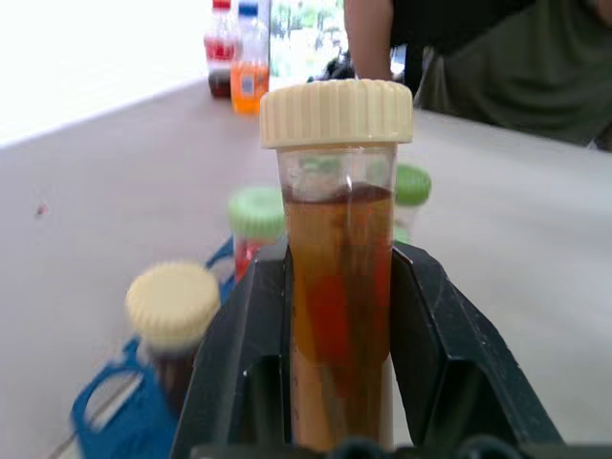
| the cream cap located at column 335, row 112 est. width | 1.2 cm |
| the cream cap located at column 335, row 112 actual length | 3.1 cm |
